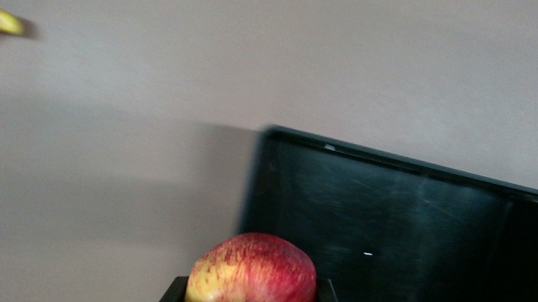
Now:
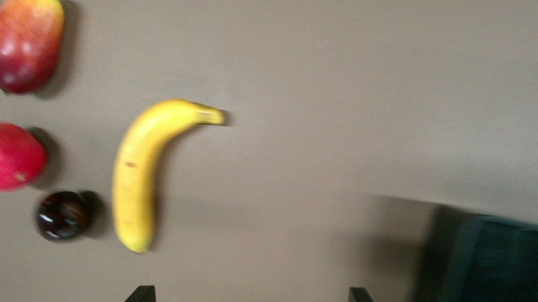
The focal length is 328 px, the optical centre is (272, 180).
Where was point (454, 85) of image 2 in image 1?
[271, 9]
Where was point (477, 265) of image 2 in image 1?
[294, 192]
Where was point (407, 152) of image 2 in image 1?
[227, 77]
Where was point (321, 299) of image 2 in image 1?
[145, 234]
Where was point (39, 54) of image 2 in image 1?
out of view
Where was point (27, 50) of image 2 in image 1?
out of view
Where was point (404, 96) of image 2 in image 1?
[222, 17]
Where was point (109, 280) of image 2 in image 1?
out of view
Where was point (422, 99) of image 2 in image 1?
[240, 21]
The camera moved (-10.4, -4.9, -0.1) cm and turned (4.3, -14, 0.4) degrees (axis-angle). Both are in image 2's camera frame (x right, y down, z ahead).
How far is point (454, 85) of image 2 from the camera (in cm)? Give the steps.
Match in image 1: (271, 9)
Lens distortion: small
With the camera's turn undone = (271, 9) rotated by (-4.3, 14, -0.4) degrees = (350, 35)
Parallax in x = 350 - 454 = -104 px
Pixels from centre = 350 - 272 = 78 px
Depth = (focal length * move right - pixels from centre * move ahead) / parallax = (328 * (-10.4) - 78 * (-0.1)) / (-104) = (-3411.2 - (-7.8)) / (-104) = -3403.4 / (-104) = 32.7 cm
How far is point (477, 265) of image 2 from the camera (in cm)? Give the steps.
Match in image 1: (294, 192)
Lens distortion: small
With the camera's turn undone = (294, 192) rotated by (-4.3, 14, -0.4) degrees = (378, 218)
Parallax in x = 378 - 477 = -99 px
Pixels from centre = 378 - 272 = 106 px
Depth = (focal length * move right - pixels from centre * move ahead) / parallax = (328 * (-10.4) - 106 * (-0.1)) / (-99) = (-3411.2 - (-10.6)) / (-99) = -3400.6 / (-99) = 34.3 cm
